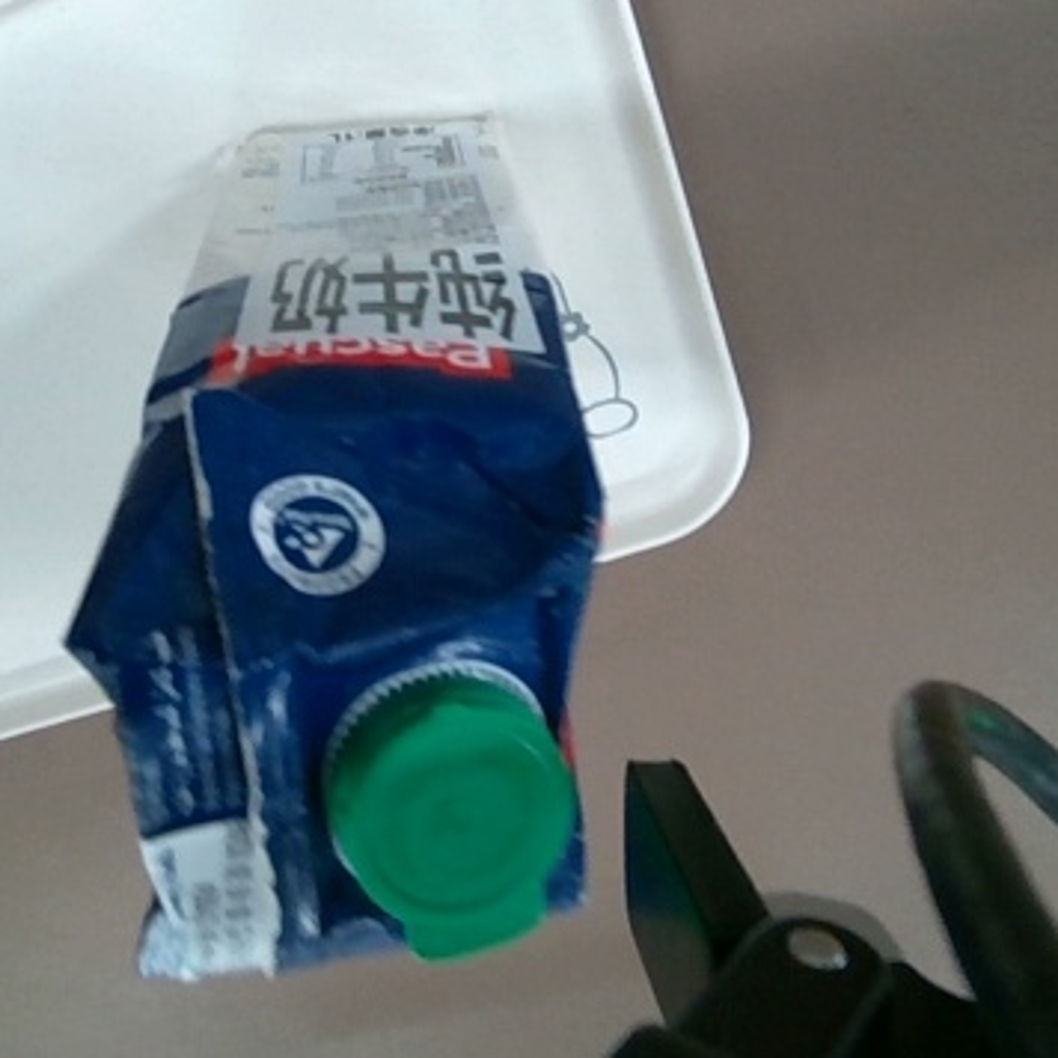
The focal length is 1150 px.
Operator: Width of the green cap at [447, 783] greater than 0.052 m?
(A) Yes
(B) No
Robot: B
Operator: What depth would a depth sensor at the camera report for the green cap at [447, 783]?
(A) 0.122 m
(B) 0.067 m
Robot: A
